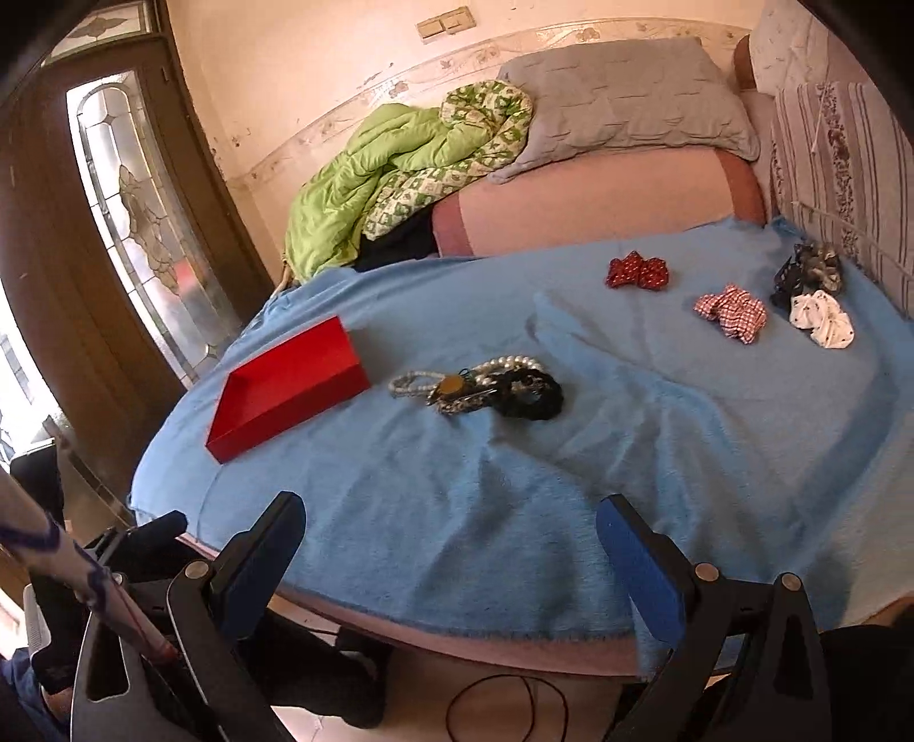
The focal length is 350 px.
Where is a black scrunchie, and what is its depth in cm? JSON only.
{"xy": [525, 392], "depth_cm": 30.4}
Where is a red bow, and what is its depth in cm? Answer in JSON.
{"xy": [652, 274], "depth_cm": 38.6}
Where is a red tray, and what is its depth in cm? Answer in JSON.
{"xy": [309, 372], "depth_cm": 52.1}
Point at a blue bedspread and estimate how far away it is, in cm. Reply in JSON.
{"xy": [518, 557], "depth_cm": 19.7}
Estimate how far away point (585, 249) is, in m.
0.60
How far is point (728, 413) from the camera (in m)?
0.21
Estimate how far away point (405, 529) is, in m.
0.24
